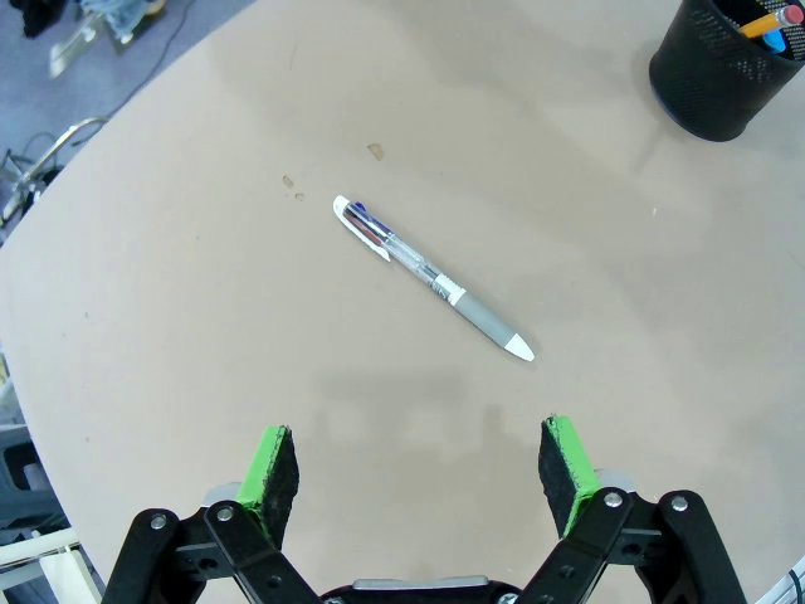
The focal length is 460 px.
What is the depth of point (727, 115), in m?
0.203
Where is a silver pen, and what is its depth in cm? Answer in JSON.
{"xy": [435, 279], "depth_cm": 24.2}
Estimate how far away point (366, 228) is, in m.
0.252
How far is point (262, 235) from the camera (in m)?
0.269
